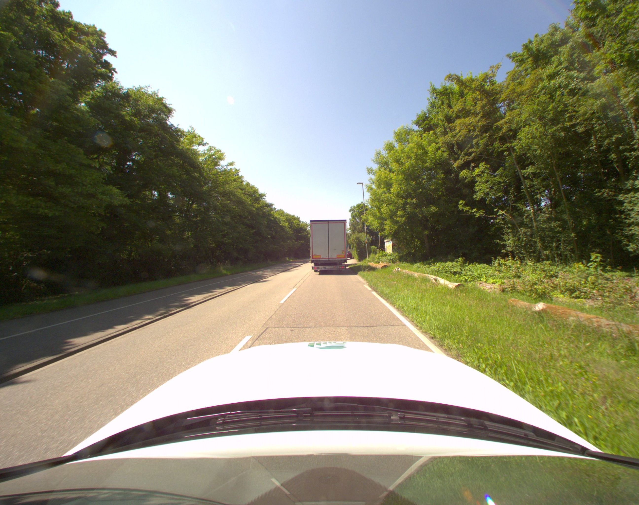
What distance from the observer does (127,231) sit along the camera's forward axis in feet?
51.5

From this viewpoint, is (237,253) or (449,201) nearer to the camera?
(449,201)

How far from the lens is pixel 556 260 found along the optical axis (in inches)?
433

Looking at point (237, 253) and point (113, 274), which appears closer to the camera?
point (113, 274)

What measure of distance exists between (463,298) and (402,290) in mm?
1708

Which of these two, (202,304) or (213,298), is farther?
(213,298)

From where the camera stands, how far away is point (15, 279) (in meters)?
11.7

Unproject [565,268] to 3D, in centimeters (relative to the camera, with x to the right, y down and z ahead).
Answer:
(955, 68, 947)

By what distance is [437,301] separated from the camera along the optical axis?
579cm

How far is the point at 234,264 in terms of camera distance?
3025 cm

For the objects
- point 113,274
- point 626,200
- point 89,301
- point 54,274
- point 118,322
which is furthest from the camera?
point 113,274

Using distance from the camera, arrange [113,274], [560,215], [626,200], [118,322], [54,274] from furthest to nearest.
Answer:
[113,274], [54,274], [560,215], [626,200], [118,322]

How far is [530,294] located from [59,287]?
2200 cm

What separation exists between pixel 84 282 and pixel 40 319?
1105 cm

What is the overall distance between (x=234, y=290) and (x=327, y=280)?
15.5ft

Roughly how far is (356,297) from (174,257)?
21.6 m

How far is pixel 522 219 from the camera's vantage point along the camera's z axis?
14249 millimetres

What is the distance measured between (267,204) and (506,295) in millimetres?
40118

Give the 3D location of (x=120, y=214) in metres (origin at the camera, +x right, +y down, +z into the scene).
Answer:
(-11.03, -1.95, 12.94)

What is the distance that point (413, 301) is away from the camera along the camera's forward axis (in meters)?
5.92

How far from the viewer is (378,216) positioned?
62.7ft

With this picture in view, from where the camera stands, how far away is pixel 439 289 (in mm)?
7583

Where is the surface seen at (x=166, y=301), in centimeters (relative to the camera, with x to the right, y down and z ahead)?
(-606, 193, 919)
